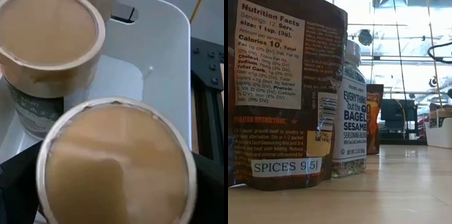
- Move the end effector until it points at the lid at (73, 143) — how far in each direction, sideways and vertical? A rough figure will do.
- left: 15 millimetres / up: 17 millimetres
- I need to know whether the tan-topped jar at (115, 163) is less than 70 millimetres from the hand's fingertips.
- yes
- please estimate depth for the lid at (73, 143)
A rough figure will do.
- 78 millimetres
